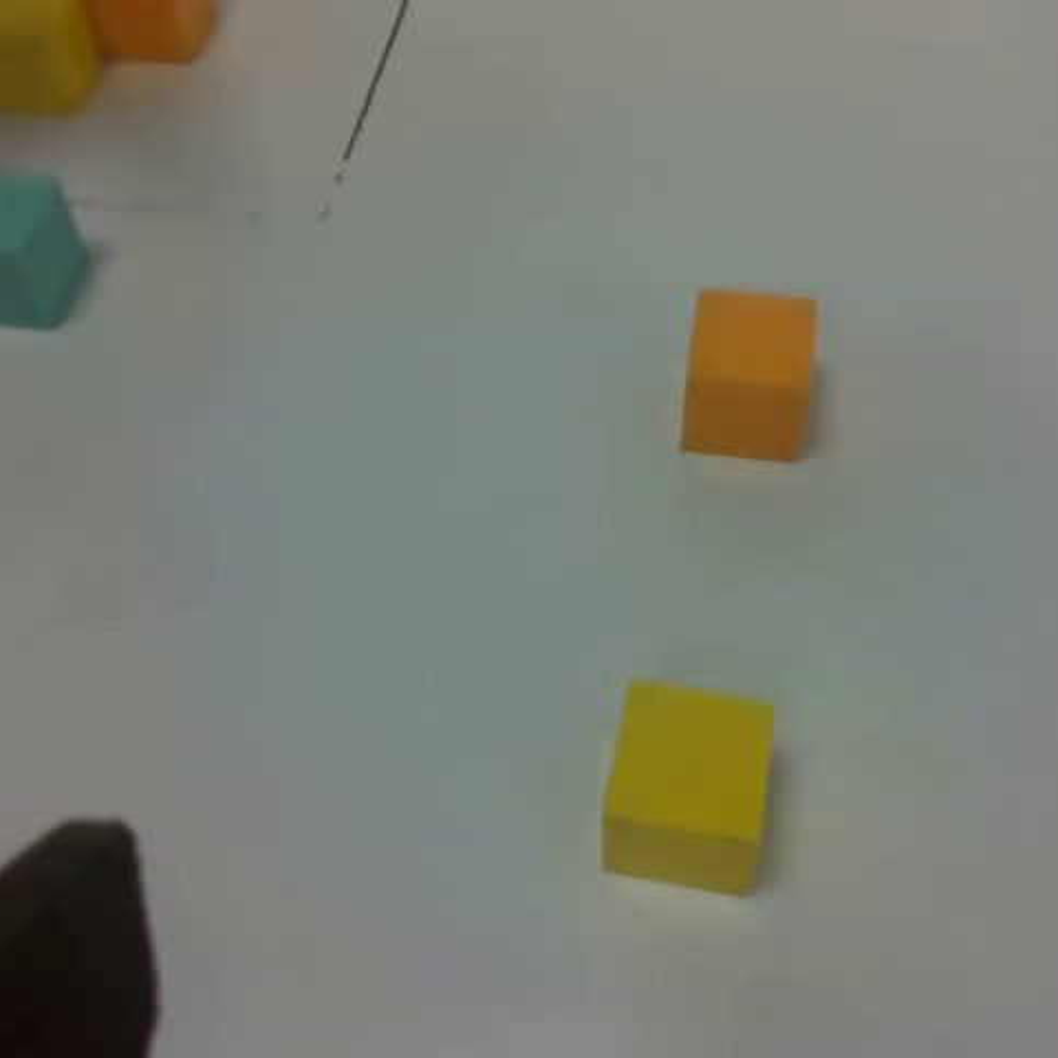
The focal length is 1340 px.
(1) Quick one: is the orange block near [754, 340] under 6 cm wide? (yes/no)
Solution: Yes.
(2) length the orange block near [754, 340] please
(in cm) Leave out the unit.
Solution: 5.6
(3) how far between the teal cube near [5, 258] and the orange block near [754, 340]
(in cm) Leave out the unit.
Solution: 26.8
